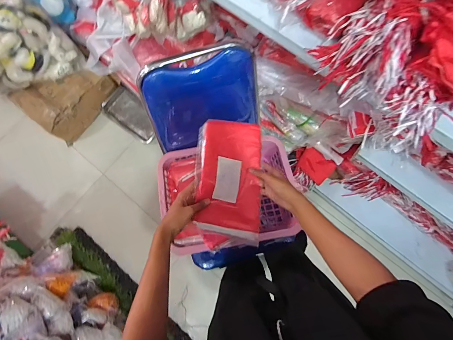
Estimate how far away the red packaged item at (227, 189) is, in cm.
59.5
